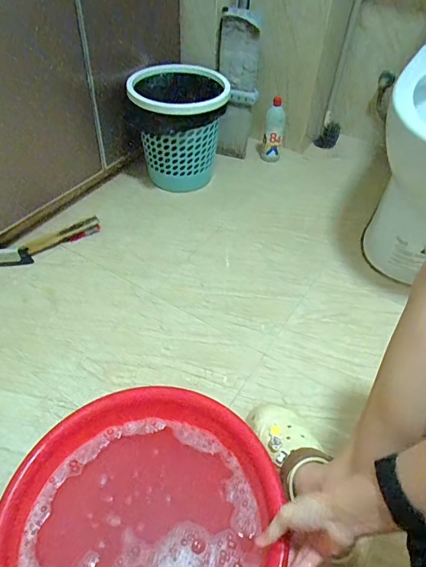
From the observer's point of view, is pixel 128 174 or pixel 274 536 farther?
pixel 128 174

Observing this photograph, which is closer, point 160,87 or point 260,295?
point 260,295

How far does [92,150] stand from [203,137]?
30.6cm

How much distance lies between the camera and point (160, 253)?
104.2 cm

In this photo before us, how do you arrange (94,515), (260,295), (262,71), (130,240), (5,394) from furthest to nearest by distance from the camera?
(262,71), (130,240), (260,295), (5,394), (94,515)

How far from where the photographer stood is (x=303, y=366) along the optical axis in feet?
2.76

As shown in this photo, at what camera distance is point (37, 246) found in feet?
3.33

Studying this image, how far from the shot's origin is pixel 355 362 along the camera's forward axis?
0.85 m

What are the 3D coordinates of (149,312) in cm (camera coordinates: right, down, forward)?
(-13.8, 6.4, 91.5)

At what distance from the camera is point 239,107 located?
4.033ft

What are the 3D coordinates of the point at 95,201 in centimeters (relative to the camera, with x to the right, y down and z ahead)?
(-31.5, -22.0, 112.5)

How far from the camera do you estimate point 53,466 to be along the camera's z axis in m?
0.60

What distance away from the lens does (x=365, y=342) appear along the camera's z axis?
87.6 cm

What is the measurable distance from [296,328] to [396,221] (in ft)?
1.03

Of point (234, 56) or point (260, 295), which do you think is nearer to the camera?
point (260, 295)

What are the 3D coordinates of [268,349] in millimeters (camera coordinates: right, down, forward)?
(115, 138, 867)

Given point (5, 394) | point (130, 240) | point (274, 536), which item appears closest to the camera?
point (274, 536)

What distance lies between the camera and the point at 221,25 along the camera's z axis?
1125mm

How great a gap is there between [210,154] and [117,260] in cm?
39.8

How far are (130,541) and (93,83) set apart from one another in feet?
3.17

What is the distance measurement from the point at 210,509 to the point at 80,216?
77.6 centimetres

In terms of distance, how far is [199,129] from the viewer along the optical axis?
3.474 feet

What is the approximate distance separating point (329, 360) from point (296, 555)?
412mm
